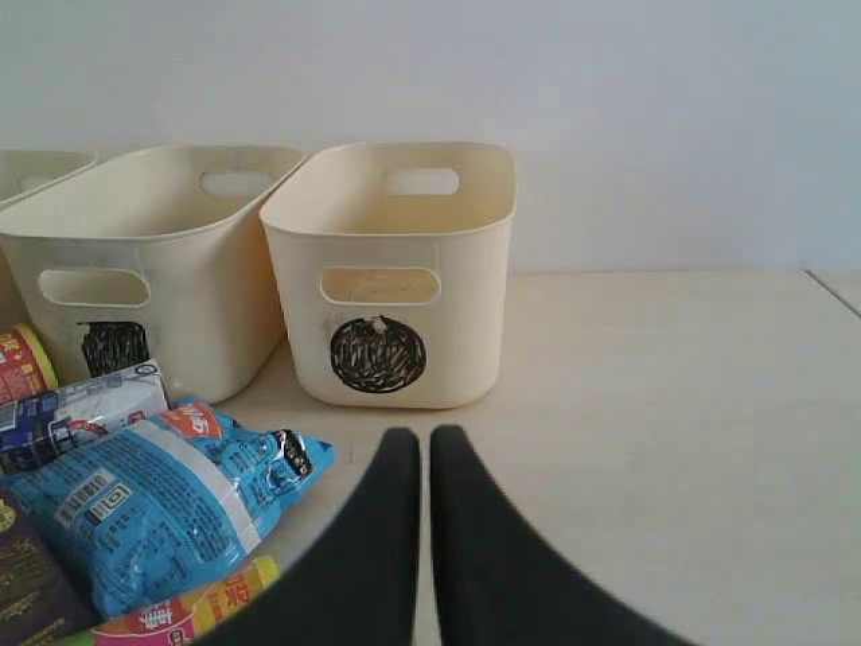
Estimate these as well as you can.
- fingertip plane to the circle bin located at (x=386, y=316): 0.310 m
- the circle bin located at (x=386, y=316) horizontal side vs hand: left
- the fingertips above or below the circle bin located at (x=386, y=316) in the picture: below
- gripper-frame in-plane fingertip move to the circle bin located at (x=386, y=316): left by 0.024 m, then down by 0.097 m
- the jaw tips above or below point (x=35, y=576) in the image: above
